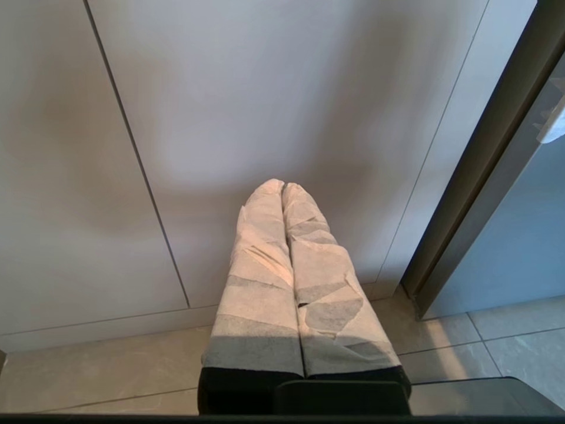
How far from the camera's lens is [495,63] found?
553 mm

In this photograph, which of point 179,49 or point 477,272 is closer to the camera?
point 179,49

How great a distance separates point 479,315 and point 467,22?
0.800 meters

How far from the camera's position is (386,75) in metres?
0.521

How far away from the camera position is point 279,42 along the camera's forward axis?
448 mm

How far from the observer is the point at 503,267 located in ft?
2.833

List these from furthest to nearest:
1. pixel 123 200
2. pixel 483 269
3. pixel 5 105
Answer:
pixel 483 269 > pixel 123 200 > pixel 5 105

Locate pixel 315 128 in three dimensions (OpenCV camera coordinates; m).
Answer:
(0.043, -0.120, 0.559)

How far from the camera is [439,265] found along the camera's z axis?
88.4 cm

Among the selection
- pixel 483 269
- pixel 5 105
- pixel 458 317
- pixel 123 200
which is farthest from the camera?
pixel 458 317

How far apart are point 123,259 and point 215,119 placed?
1.121 ft

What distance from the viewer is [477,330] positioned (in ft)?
3.369

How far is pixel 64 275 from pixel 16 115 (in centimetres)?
35.5

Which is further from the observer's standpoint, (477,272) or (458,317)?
(458,317)

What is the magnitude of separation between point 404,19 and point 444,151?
26.4 centimetres

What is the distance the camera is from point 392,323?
102.4 centimetres

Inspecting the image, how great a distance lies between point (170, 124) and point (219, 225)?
23.2 cm

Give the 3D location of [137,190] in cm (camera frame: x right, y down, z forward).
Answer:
(-22.1, -3.3, 56.3)

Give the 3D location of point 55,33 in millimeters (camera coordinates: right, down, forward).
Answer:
(-233, -183, 374)

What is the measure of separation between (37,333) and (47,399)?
180 mm

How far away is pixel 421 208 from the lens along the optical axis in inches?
30.63

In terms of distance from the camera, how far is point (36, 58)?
0.386 meters

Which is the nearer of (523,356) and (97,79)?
(97,79)
